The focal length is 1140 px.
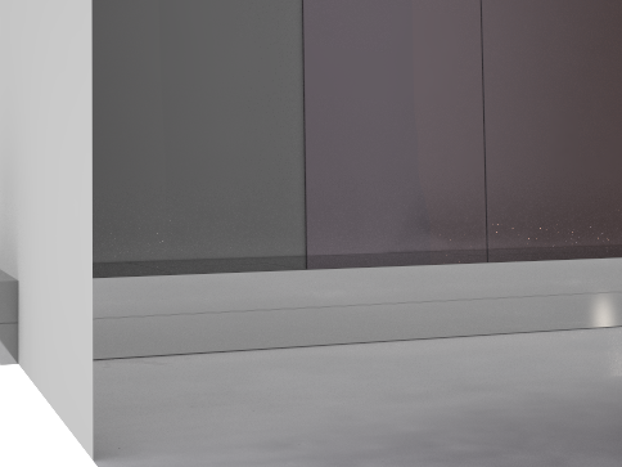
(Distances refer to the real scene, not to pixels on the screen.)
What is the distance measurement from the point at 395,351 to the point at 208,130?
1.65 m

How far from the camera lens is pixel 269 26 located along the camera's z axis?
553 centimetres

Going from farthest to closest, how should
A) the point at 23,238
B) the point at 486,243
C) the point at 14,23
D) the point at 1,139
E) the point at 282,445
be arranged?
1. the point at 486,243
2. the point at 1,139
3. the point at 14,23
4. the point at 23,238
5. the point at 282,445

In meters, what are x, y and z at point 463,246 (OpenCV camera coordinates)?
(0.78, 0.06, 5.90)

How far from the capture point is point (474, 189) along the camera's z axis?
5.91 m

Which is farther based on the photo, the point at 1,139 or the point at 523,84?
the point at 523,84

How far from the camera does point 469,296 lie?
15.7ft

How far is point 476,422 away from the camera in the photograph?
118 inches

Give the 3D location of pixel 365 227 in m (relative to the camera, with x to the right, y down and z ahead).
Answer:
(0.27, -0.03, 5.71)

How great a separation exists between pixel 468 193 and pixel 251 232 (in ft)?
3.88

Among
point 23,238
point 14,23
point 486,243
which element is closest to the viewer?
point 23,238

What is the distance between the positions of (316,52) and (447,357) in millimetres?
2000

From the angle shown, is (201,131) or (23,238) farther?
(201,131)

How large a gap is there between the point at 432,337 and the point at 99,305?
1374mm

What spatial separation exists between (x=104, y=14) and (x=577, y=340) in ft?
8.44

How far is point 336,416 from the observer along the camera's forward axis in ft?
10.2

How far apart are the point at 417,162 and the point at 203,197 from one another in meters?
1.13

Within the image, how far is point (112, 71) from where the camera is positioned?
17.3 ft

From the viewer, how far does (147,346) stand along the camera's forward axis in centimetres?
433

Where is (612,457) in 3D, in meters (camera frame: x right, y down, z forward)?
(0.67, 0.49, 2.58)

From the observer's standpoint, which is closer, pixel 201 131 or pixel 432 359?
pixel 432 359

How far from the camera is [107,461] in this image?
2.63 meters

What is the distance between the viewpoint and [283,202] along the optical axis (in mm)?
5582
